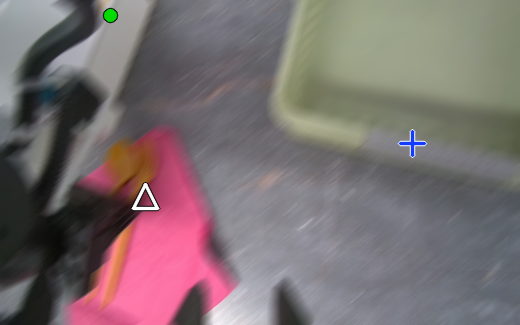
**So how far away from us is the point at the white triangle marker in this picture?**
~0.27 metres

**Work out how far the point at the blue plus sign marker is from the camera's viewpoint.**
~0.16 metres

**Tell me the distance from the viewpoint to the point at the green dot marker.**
~0.24 metres

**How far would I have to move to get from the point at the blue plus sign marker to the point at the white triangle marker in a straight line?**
~0.26 metres

